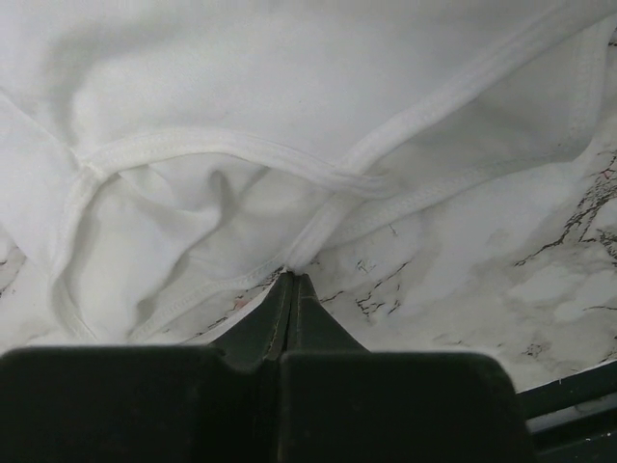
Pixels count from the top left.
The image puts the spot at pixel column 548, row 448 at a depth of 177 mm.
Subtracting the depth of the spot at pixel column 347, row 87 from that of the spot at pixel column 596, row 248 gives 23 mm.
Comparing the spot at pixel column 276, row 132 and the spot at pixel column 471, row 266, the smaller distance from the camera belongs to the spot at pixel column 276, row 132.
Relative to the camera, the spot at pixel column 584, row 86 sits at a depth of 112 mm.
